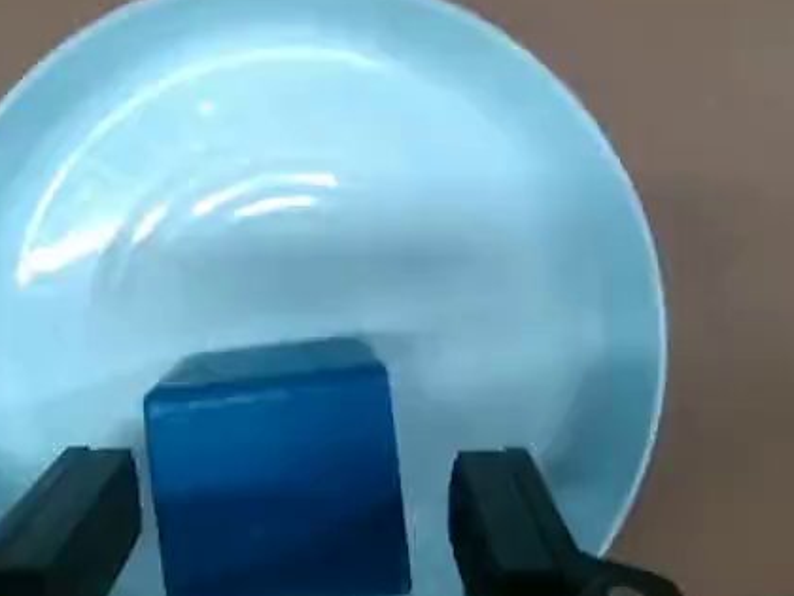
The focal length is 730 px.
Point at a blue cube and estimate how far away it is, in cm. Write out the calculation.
Location: (271, 439)
Edges: (152, 496), (397, 465)
Size in the image = √((397 - 152)² + (496 - 465)²) = 247 px
Physical size ≈ 5.0 cm
Distance from the camera = focal length × physical size / size in the image = 730 × 5.0 / 247 = 14.8 cm
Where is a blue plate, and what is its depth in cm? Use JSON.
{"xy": [261, 156], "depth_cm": 19.5}
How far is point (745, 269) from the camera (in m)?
0.210
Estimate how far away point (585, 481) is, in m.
0.193
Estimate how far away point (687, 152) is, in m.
0.209
